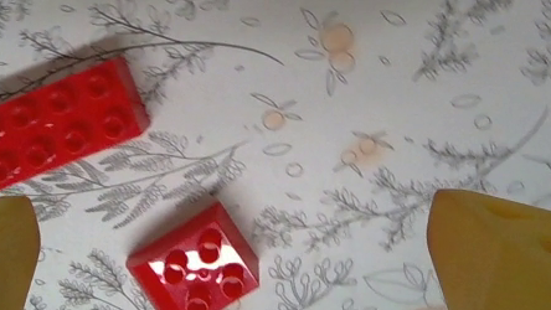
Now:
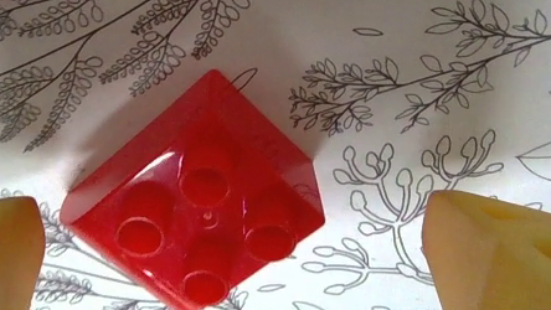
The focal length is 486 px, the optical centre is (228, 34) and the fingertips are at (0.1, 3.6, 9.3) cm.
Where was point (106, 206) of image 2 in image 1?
[157, 259]
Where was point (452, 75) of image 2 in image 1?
[332, 226]
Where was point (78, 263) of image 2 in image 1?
[120, 302]
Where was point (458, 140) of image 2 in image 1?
[333, 262]
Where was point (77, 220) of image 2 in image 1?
[137, 266]
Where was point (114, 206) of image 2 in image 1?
[161, 259]
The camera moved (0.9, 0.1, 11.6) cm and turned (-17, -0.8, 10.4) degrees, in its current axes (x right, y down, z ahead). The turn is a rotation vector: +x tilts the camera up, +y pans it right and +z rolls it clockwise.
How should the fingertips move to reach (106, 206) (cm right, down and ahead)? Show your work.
In image 1: (157, 259)
Lens distortion: small
Corrected for the turn = (157, 259) rotated by (17, 0.8, -10.4) degrees = (195, 109)
Shift in y = 109 - 206 = -97 px
Pixels from centre = 109 - 34 = 75 px
Depth = (focal length * move down - pixels from centre * move ahead) / shift = (486 * 0.1 - 75 * 11.6) / (-97) = (48.6 - 870) / (-97) = -821.4 / (-97) = 8.5 cm
Right of the camera = (x - centre x) * depth / focal length = (106 - 228) * 8.5 / 486 = -2.1 cm
Down from the camera = (y - centre y) * depth / focal length = (206 - 34) * 8.5 / 486 = 3.0 cm
Offset = (right, down, depth) - fingertips = (-2.1, 3.0, 8.5) - (0.1, 3.6, 9.3) = (-2.2, -0.6, -0.8) cm
Between the fingers? maybe
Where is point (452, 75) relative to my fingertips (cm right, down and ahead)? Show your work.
In image 1: (332, 226)
Lens distortion: small
Corrected for the turn = (332, 226) rotated by (17, 0.8, -10.4) degrees = (351, 53)
Shift in x = 351 - 452 = -101 px
Pixels from centre = 351 - 228 = 123 px
Depth = (focal length * move right - pixels from centre * move ahead) / shift = (486 * 0.9 - 123 * 11.6) / (-101) = (437.4 - 1426.8) / (-101) = -989.4 / (-101) = 9.8 cm
Right of the camera = (x - centre x) * depth / focal length = (452 - 228) * 9.8 / 486 = 4.5 cm
Down from the camera = (y - centre y) * depth / focal length = (75 - 34) * 9.8 / 486 = 0.8 cm
Offset = (right, down, depth) - fingertips = (4.5, 0.8, 9.8) - (0.1, 3.6, 9.3) = (4.4, -2.8, 0.5) cm
Between the fingers? no
